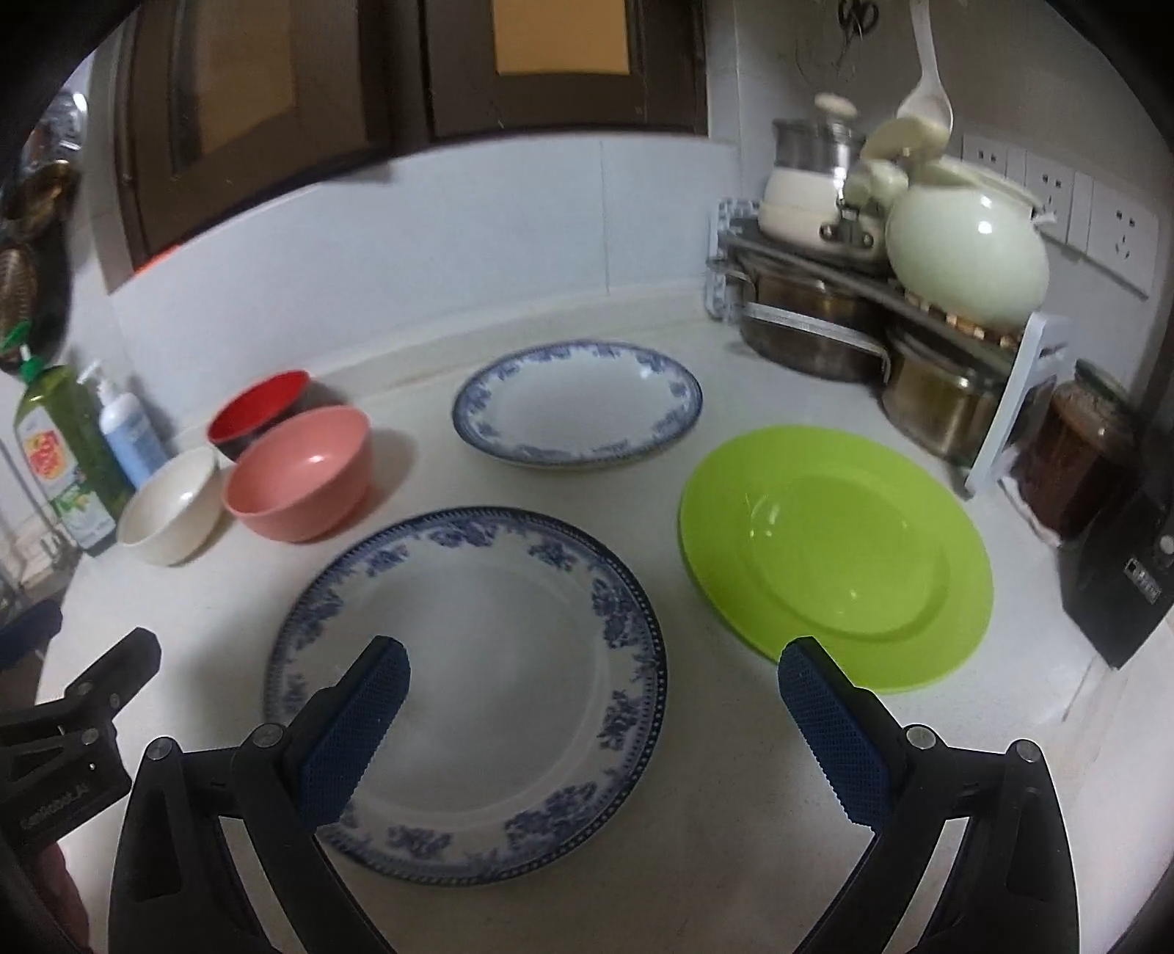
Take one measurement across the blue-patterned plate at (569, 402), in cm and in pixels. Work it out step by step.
Actual span ≈ 21.6 cm
Edge pixels: (454, 403), (701, 403)
Apparent span = 701 - 454 = 247 px
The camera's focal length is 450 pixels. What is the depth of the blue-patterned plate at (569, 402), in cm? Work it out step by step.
Distance from the camera = focal length * actual span / apparent span = 450 * 21.6 / 247 = 39.4 cm
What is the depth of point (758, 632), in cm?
20.3
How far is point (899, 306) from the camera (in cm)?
27.7
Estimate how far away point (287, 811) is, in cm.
4.4
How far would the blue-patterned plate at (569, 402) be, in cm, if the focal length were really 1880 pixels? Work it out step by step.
Distance from the camera = focal length * actual span / apparent span = 1880 * 21.6 / 247 = 164.4 cm
